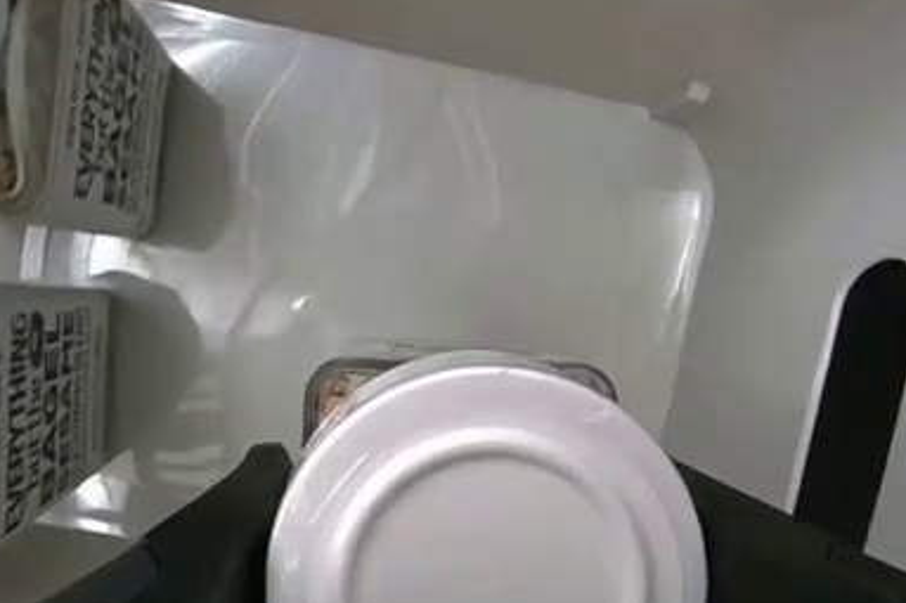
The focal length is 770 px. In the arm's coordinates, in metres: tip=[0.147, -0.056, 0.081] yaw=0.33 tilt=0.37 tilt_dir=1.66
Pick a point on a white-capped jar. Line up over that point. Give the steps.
White-capped jar: at (483, 587)
Going straight down, the gripper lands at: (453, 483)
Gap right in the picture: about -0.003 m
Gap up in the picture: about -0.004 m
Picture right, in the arm's axes = (cos(yaw), sin(yaw)) = (cos(0.33), sin(0.33)) = (0.946, 0.324)
Picture up, in the arm's axes = (-sin(yaw), cos(yaw)) = (-0.324, 0.946)
Move = gap right * picture right + gap up * picture up = -0.003 * (0.946, 0.324) + (-0.004) * (-0.324, 0.946) = (-0.002, -0.005) m
Target = tip + move = (0.147, -0.056) + (-0.002, -0.005) = (0.145, -0.061) m
Length of the move = sqrt((-0.002)^2 + (-0.005)^2) = 0.005 m
Lined up to begin with (within 0.02 m)? 0.005 < 0.02, so yes
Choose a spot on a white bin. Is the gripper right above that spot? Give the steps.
White bin: at (848, 199)
Going straight down, the gripper lands at: (453, 483)
Gap right in the picture: about 0.077 m
Gap up in the picture: about 0.046 m
Picture right, in the arm's axes = (cos(yaw), sin(yaw)) = (cos(0.33), sin(0.33)) = (0.946, 0.324)
Picture up, in the arm's axes = (-sin(yaw), cos(yaw)) = (-0.324, 0.946)
Move = gap right * picture right + gap up * picture up = 0.077 * (0.946, 0.324) + 0.046 * (-0.324, 0.946) = (0.058, 0.068) m
Target = tip + move = (0.147, -0.056) + (0.058, 0.068) = (0.205, 0.012) m
Length of the move = sqrt(0.058^2 + 0.068^2) = 0.089 m
Lined up (within 0.02 m)? 0.089 >= 0.02, so no
